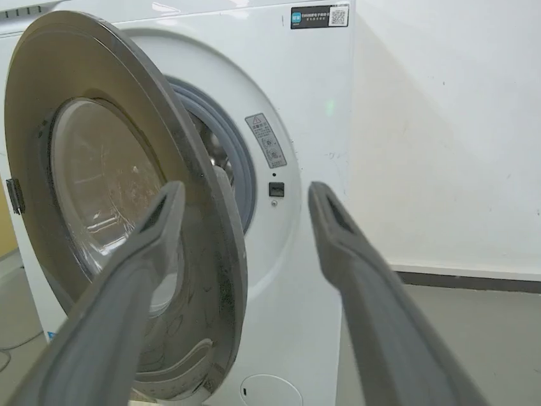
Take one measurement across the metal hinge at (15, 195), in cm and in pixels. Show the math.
Real span: about 6.2 cm
Edges: (11, 178), (20, 214)
Span in the image = sqrt((20 - 11)^2 + (214 - 178)^2) = 37 px
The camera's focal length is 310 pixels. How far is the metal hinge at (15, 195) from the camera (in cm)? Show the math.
Depth = focal length * real span / span in the image = 310 * 6.2 / 37 = 51.9 cm
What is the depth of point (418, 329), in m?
0.060
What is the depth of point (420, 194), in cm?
87.1
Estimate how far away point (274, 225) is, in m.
0.472
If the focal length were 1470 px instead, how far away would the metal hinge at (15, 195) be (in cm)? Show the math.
Depth = focal length * real span / span in the image = 1470 * 6.2 / 37 = 246.3 cm
